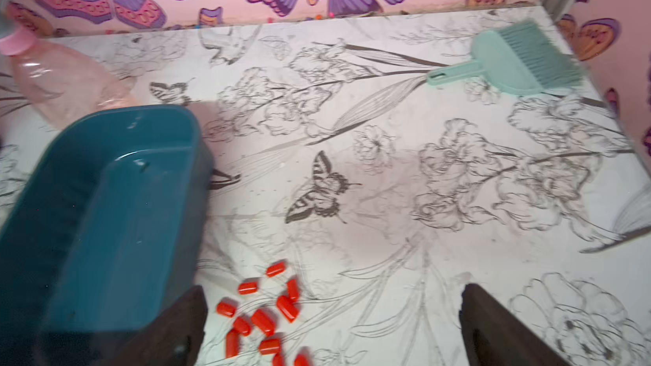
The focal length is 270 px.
Along the gripper's pointing direction, the spray bottle near (63,81) lies ahead of the fingertips by 237 mm.
To bring the fingertips to the green hand brush near (519,60), the gripper must move 257 mm to the right, 26 mm up and 322 mm forward.
I need to move sideways to line up with the spray bottle near (63,81), and the move is 309 mm to the left.
The up/down offset of the spray bottle near (63,81) from the tool axis, in the tool frame, is 18 mm up.
